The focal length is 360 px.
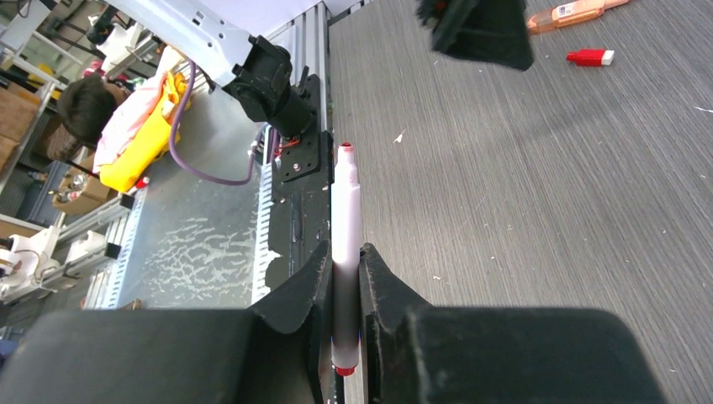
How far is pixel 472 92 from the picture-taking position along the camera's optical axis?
0.437 m

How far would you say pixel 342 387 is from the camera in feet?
1.212

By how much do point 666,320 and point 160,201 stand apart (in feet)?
2.543

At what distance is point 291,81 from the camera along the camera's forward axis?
656 mm

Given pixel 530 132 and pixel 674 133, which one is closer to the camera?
pixel 674 133

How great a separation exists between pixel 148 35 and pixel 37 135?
10.770 ft

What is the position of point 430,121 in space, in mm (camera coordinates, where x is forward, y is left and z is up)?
(454, -97, 106)

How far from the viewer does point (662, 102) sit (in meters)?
0.322

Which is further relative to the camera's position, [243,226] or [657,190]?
[243,226]

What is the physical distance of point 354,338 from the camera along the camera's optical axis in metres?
0.116

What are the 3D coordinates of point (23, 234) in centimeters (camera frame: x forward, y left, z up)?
(307.8, 281.8, -23.9)

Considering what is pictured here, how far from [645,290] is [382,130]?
0.328 m

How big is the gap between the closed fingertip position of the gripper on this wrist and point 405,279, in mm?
247

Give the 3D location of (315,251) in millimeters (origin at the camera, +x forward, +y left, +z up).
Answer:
(131, 13, -16)

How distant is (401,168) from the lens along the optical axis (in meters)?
0.446

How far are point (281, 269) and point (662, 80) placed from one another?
45.0 cm

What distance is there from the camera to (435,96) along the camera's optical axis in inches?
18.37

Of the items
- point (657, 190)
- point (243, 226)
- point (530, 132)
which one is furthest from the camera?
point (243, 226)

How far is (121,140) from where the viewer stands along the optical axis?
2.580 ft

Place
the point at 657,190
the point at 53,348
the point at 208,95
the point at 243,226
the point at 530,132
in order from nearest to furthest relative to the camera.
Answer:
the point at 53,348 → the point at 657,190 → the point at 530,132 → the point at 243,226 → the point at 208,95

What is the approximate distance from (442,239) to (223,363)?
1.185ft

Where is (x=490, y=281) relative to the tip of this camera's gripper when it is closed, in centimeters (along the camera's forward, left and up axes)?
(18.7, -13.2, -5.2)

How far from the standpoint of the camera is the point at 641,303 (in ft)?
0.893

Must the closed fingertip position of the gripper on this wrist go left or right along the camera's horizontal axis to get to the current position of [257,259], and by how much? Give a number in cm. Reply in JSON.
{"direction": "left", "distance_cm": 12.8}

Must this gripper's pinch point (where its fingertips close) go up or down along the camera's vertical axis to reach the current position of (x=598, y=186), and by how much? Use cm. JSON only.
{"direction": "up", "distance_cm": 3.6}

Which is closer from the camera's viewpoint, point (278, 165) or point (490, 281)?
point (490, 281)

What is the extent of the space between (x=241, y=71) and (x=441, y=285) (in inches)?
13.40
